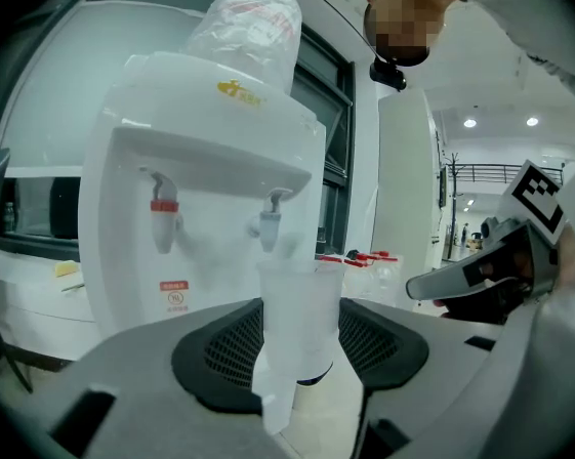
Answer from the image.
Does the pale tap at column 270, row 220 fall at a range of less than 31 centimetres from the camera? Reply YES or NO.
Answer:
YES
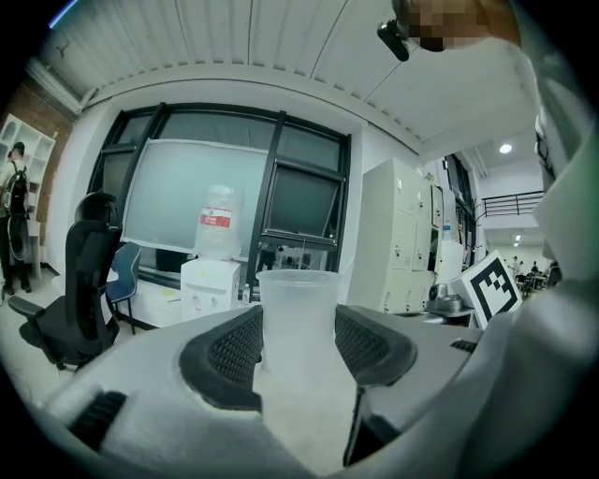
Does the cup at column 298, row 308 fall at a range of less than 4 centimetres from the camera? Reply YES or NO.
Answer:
NO
